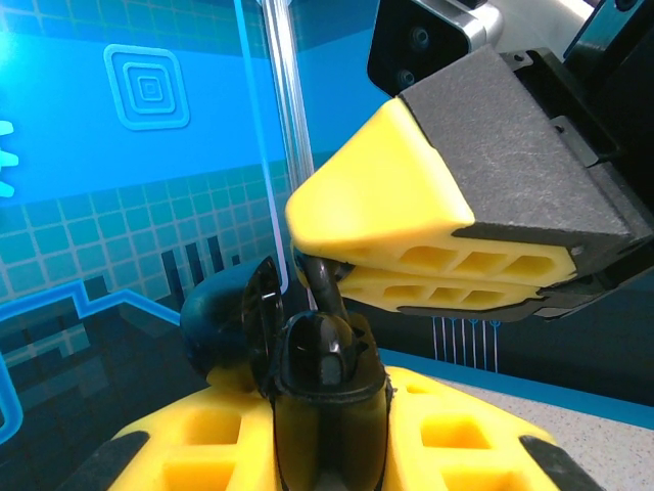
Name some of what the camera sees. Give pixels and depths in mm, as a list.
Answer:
- black charging case (327,409): 61 mm
- black earbud (319,278): 90 mm

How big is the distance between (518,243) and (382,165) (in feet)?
0.103

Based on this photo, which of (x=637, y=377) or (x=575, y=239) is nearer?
(x=575, y=239)

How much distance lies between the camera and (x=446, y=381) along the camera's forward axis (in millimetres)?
690

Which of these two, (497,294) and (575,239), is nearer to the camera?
(575,239)

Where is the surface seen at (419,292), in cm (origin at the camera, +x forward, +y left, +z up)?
(10.5, -2.4, -1.2)

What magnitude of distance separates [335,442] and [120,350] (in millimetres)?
587

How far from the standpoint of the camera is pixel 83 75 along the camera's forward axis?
1.679 feet

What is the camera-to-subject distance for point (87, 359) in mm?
523

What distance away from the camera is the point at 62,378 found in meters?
0.500

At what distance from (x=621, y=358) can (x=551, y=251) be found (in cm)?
64.1

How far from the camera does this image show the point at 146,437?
59 mm

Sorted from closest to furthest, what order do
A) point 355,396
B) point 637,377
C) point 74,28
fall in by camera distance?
point 355,396 → point 74,28 → point 637,377

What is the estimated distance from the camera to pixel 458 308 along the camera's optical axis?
0.114 m

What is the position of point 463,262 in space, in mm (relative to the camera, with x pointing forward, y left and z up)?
(90, -31, -4)

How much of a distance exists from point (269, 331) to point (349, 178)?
0.121ft

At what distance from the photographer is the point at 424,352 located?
2.543 feet

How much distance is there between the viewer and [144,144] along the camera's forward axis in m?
0.578
